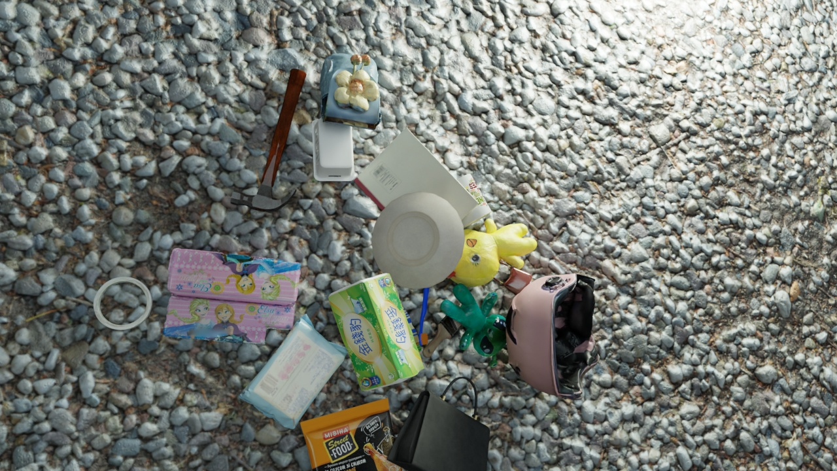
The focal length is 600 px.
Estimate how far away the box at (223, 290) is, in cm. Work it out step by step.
Edges: (168, 288), (298, 289)
Physical size ≈ 23.7 cm
Apparent size = √((298 - 168)² + (289 - 288)²) = 130 px
Distance = focal length × physical size / apparent size = 600 × 23.7 / 130 = 109.4 cm
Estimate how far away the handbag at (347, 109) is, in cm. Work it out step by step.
Edges: (350, 54), (350, 125)
Physical size ≈ 13.8 cm
Apparent size = 125 - 54 = 71 px
Distance = focal length × physical size / apparent size = 600 × 13.8 / 71 = 116.6 cm
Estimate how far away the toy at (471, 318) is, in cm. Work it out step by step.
Edges: (457, 284), (495, 365)
Physical size ≈ 17.4 cm
Apparent size = √((495 - 457)² + (365 - 284)²) = 89 px
Distance = focal length × physical size / apparent size = 600 × 17.4 / 89 = 117.3 cm
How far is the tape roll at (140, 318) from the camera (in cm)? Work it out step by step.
Edges: (92, 303), (152, 303)
Physical size ≈ 10.5 cm
Apparent size = 152 - 92 = 60 px
Distance = focal length × physical size / apparent size = 600 × 10.5 / 60 = 105.0 cm
